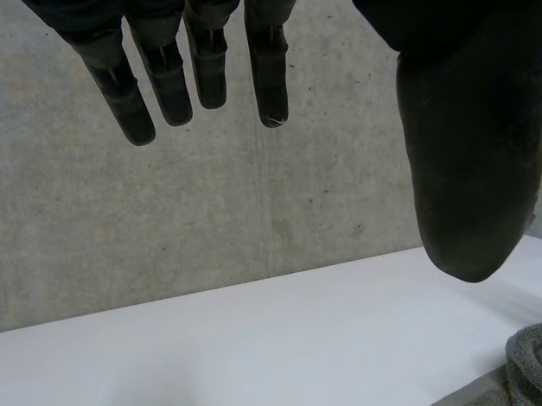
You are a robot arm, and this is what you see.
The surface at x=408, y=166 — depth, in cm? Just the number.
77.7
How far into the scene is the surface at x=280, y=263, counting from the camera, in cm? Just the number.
72.6
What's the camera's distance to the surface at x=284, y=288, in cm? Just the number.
66.6
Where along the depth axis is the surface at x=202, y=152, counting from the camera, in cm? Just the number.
64.0
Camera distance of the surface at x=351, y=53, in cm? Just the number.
69.2
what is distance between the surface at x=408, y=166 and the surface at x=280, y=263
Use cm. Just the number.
36.8
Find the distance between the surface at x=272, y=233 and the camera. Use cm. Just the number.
70.9
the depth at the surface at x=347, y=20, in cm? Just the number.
67.9
